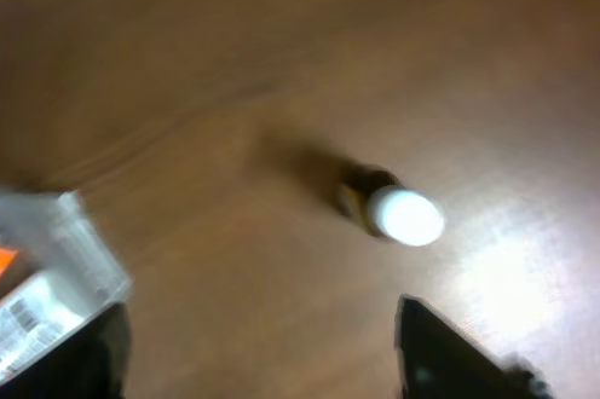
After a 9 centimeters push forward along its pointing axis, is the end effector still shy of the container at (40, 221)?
yes

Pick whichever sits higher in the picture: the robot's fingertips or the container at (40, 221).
the container at (40, 221)

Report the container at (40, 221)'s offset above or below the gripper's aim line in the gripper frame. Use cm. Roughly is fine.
6 centimeters down

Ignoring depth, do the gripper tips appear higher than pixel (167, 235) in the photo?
no

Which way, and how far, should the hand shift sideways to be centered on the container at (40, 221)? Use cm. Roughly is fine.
14 centimeters to the left

